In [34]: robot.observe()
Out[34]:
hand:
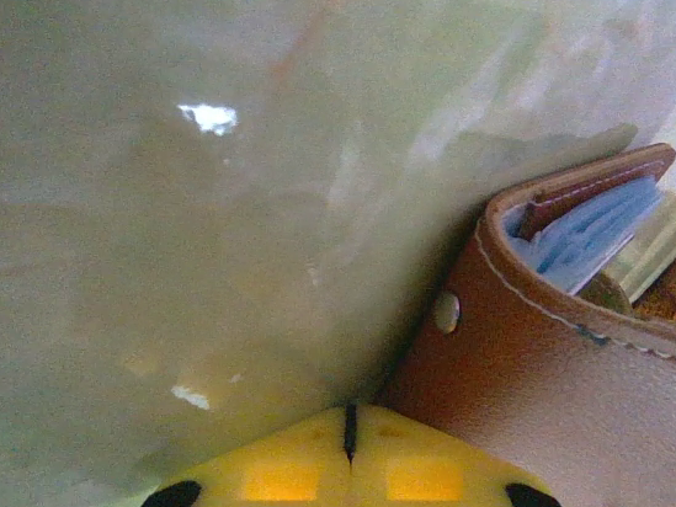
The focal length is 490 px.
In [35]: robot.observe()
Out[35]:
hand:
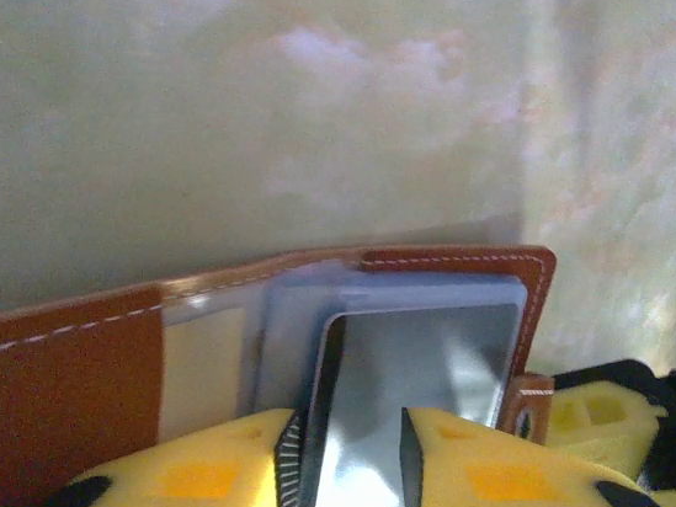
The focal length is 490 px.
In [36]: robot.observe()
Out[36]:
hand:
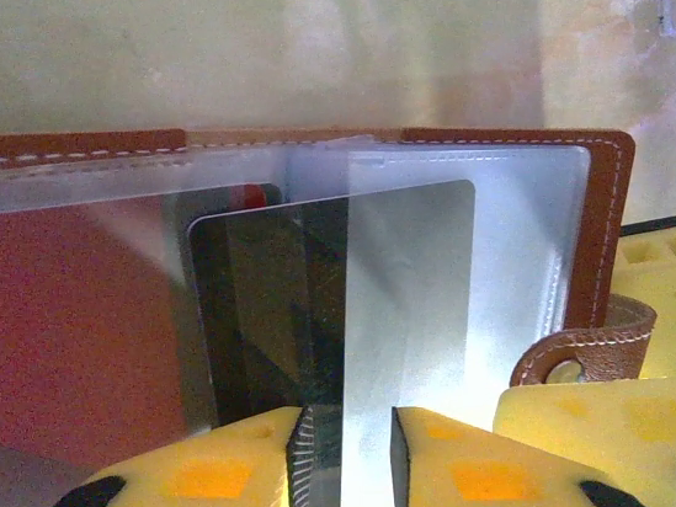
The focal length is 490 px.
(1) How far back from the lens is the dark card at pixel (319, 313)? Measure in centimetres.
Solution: Maybe 9.5 cm.
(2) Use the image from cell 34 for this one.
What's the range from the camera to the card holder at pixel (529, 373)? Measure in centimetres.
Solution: Around 6.7 cm.
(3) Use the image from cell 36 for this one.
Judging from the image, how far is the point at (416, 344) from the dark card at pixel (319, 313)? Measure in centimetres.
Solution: The distance is about 3.0 cm.
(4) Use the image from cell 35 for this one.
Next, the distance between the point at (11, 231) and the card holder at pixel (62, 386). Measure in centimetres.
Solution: It's about 2.2 cm.
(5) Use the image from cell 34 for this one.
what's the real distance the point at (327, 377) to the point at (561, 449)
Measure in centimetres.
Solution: roughly 3.8 cm
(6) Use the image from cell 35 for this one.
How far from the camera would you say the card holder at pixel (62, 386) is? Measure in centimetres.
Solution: 6.7 cm or so.
